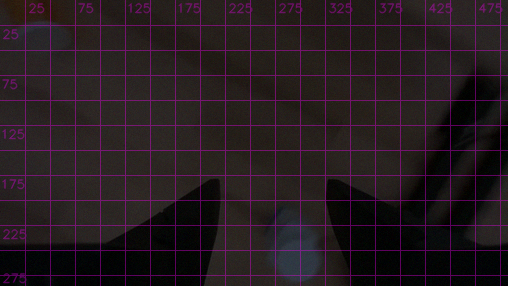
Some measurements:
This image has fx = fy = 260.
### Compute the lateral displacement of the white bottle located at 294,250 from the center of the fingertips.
26mm to the right.

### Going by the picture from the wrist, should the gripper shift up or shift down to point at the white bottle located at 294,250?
Down.

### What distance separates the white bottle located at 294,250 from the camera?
226mm.

